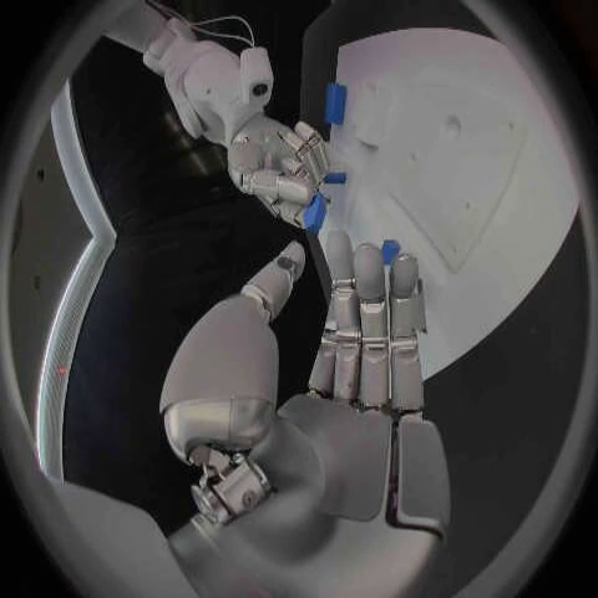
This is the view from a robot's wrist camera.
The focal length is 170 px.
**Question:** the spot at (335, 209) vs the spot at (345, 189), which is further away
**Answer:** The spot at (335, 209).

**Question:** Depth of the spot at (419, 181) from the viewer?
**Answer:** Approximately 11.6 cm.

**Question:** Could you figure out which of the spot at (426, 143) and the spot at (446, 364) is farther away?
**Answer:** The spot at (446, 364).

**Question:** So is the spot at (410, 211) further from the camera than 20 cm, would you say? True or false?
**Answer:** False.

